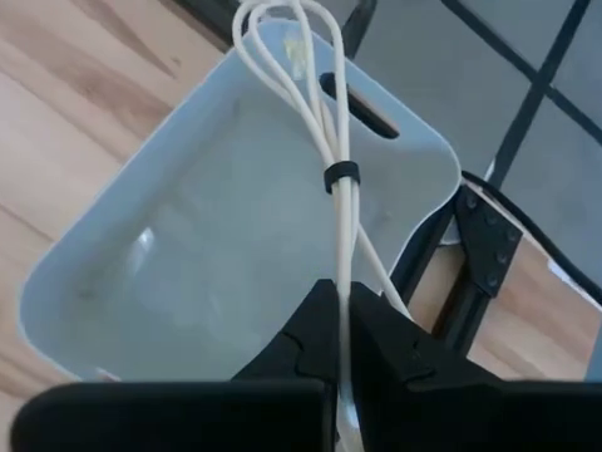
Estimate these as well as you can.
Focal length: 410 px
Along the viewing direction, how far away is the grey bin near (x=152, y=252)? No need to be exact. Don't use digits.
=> two hundred thirteen millimetres
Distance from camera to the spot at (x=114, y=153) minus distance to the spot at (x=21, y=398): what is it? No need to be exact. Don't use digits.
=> forty millimetres
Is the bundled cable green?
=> No, it's whitish.
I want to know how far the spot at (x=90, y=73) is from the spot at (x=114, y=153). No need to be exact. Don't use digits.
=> fifty-three millimetres
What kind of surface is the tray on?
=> A light wood-grain surface
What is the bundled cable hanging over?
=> The bundled white cable is above a pale plastic tray.
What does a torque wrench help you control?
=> How tightly a bolt is fastened
